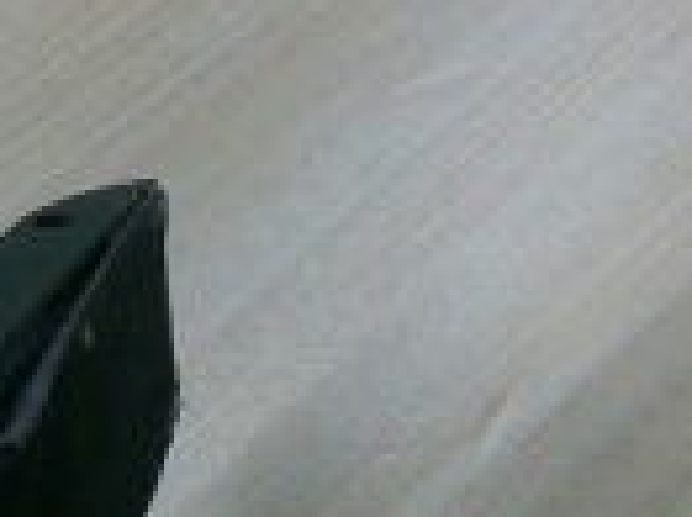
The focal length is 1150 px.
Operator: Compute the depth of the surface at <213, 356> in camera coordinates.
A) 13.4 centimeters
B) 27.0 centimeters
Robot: A
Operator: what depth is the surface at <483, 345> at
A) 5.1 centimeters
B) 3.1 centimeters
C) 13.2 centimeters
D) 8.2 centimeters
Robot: C
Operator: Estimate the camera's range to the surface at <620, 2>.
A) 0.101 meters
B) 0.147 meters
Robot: B
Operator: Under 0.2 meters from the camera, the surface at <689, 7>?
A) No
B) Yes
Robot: B
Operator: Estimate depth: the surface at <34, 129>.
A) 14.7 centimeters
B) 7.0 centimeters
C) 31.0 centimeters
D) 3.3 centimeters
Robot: A
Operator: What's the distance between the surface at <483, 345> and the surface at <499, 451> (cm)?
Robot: 1.2 centimeters
